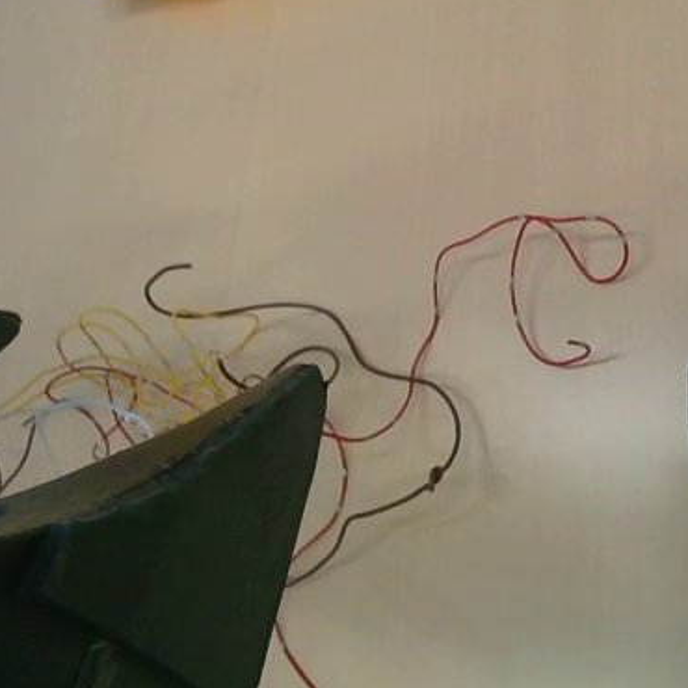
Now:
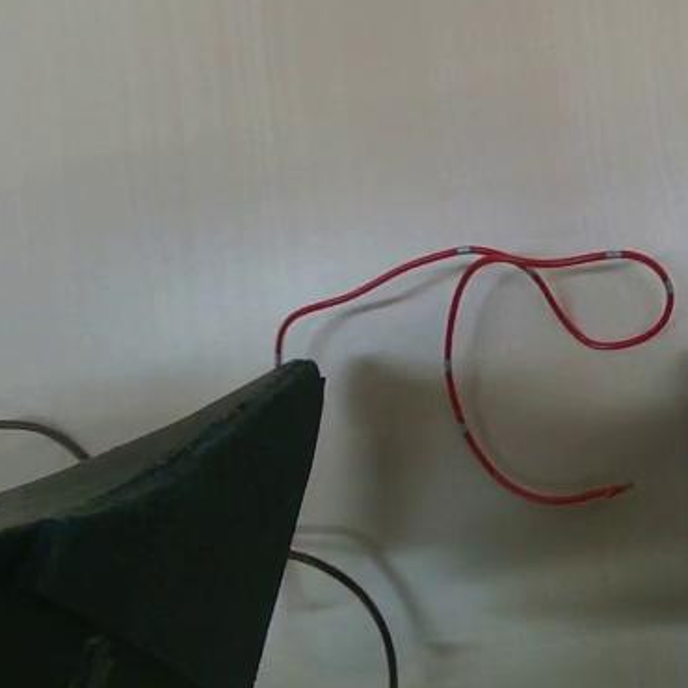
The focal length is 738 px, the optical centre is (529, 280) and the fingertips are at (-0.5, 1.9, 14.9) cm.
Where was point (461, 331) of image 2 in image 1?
[525, 272]
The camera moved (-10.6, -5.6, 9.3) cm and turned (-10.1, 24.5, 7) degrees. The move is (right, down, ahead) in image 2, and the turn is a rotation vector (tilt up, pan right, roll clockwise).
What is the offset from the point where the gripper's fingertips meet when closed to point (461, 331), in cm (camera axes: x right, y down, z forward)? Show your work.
Same point in image 1: (525, 272)
Lens distortion: small
Corrected for the turn = (525, 272) rotated by (10.1, -24.5, -7) degrees = (175, 153)
Shift in x = 175 - 461 = -286 px
Pixels from centre = 175 - 529 = -354 px
Depth = (focal length * move right - pixels from centre * move ahead) / shift = (738 * (-10.6) - (-354) * 9.3) / (-286) = (-7822.8 - (-3292.2)) / (-286) = -4530.6 / (-286) = 15.8 cm
Right of the camera = (x - centre x) * depth / focal length = (461 - 529) * 15.8 / 738 = -1.5 cm
Down from the camera = (y - centre y) * depth / focal length = (331 - 280) * 15.8 / 738 = 1.1 cm
Offset = (right, down, depth) - fingertips = (-1.5, 1.1, 15.8) - (-0.5, 1.9, 14.9) = (-1.0, -0.8, 0.9) cm
Is that point where the fingertips would close? maybe
